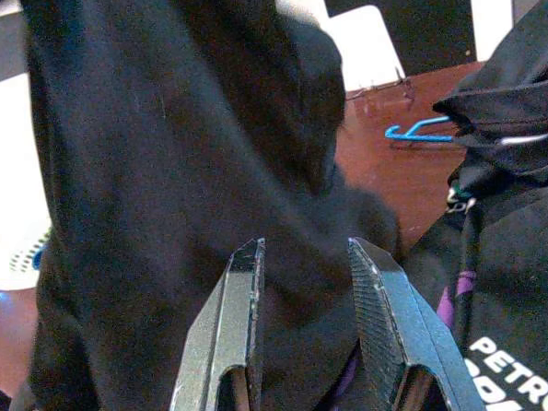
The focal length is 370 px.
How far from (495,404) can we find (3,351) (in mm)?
424

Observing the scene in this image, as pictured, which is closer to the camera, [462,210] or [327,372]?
[327,372]

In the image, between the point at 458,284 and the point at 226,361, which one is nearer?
the point at 226,361

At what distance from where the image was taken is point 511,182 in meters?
0.210

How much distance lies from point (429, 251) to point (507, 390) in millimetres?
105

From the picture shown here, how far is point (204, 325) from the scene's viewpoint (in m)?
0.075

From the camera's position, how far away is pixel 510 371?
151 millimetres

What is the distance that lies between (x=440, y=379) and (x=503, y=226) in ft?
0.553

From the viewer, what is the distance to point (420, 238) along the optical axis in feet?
0.858

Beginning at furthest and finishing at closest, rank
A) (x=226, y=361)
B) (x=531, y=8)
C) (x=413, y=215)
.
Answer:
(x=413, y=215) → (x=531, y=8) → (x=226, y=361)

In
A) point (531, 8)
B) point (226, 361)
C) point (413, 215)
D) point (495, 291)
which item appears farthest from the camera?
point (413, 215)

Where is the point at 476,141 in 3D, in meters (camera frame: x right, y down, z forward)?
(0.121, -0.038, 0.222)

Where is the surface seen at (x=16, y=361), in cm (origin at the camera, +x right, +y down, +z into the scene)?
(-23.7, 14.4, 34.7)

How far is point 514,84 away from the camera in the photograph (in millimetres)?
201

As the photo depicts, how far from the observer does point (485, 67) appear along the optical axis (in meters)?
0.233

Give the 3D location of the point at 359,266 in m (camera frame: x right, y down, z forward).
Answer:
(0.022, 0.016, 0.098)

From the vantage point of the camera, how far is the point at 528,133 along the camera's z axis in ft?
0.628

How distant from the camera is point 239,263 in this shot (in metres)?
0.092

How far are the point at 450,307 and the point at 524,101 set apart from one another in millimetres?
113

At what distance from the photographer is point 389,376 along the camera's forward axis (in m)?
0.072

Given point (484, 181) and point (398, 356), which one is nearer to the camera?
point (398, 356)

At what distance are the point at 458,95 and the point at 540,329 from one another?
14.9cm
